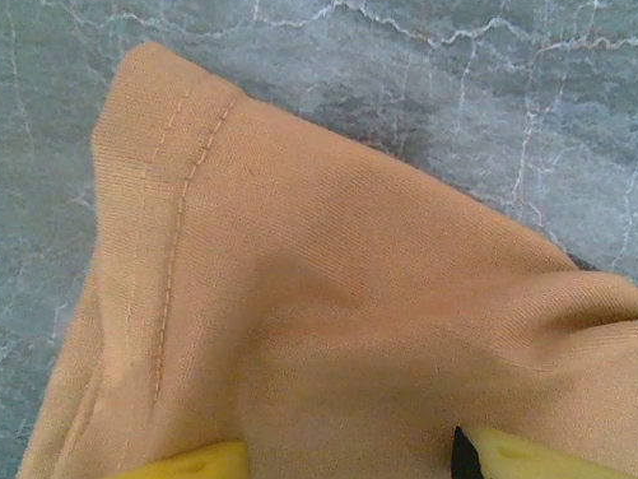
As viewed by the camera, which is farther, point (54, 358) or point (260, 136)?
point (54, 358)

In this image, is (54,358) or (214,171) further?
(54,358)

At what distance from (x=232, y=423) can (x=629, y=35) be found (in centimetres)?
10.0

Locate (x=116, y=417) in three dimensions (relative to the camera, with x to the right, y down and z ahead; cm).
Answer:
(-3.8, 3.3, 9.3)

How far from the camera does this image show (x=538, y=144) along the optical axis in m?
0.09

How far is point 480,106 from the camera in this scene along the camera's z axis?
91 mm

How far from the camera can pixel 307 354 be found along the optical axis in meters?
0.09

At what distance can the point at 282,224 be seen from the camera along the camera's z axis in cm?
8.3

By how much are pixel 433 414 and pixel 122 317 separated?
6.0cm

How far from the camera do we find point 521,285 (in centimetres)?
8.8

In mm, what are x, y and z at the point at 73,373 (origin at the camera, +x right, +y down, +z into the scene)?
(-47, 26, 97)

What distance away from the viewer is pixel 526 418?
9.3 cm

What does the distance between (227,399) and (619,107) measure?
89 mm

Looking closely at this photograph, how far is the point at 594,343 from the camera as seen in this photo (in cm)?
8.9

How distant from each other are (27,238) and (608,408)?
0.12 m

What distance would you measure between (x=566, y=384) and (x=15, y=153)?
0.370 ft

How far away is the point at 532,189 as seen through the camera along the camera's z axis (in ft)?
0.30

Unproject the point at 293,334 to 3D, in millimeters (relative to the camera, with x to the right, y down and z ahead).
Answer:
(-4, 17, 90)

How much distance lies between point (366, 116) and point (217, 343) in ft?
0.16

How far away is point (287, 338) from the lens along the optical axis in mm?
90
